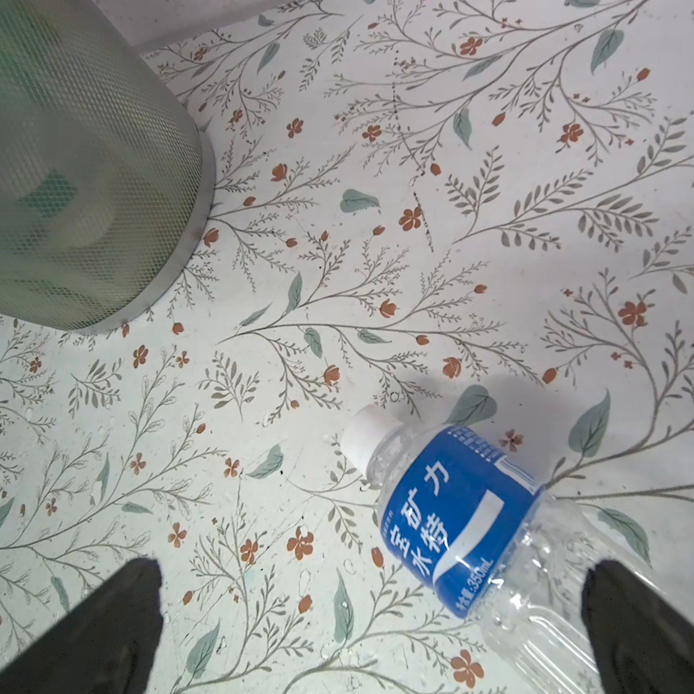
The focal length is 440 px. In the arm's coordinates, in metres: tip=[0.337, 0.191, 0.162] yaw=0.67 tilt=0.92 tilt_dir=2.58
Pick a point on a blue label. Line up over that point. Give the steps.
Blue label: at (462, 501)
Where the gripper would land: (467, 563)
Gap right in the picture ~ 0.000 m
Gap up in the picture ~ 0.021 m
Picture right, in the arm's axes = (cos(yaw), sin(yaw)) = (cos(0.67), sin(0.67)) = (0.784, 0.621)
Picture up, in the arm's axes = (-sin(yaw), cos(yaw)) = (-0.621, 0.784)
Move = gap right * picture right + gap up * picture up = 0.000 * (0.784, 0.621) + 0.021 * (-0.621, 0.784) = (-0.013, 0.016) m
Target = tip + move = (0.337, 0.191) + (-0.013, 0.016) = (0.324, 0.207) m
Length of the move = sqrt((-0.013)**2 + 0.016**2) = 0.021 m
Lined up to begin with (within 0.02 m)? 0.021 >= 0.02, so no
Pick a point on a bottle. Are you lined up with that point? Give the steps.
Bottle: at (493, 543)
Where the gripper would land: (467, 563)
Gap right in the picture ~ 0.010 m
Gap up in the picture ~ 0.006 m
Picture right, in the arm's axes = (cos(yaw), sin(yaw)) = (cos(0.67), sin(0.67)) = (0.784, 0.621)
Picture up, in the arm's axes = (-sin(yaw), cos(yaw)) = (-0.621, 0.784)
Move = gap right * picture right + gap up * picture up = 0.010 * (0.784, 0.621) + 0.006 * (-0.621, 0.784) = (0.004, 0.011) m
Target = tip + move = (0.337, 0.191) + (0.004, 0.011) = (0.341, 0.202) m
Length of the move = sqrt(0.004**2 + 0.011**2) = 0.012 m
Lined up (within 0.02 m)? 0.012 < 0.02, so yes
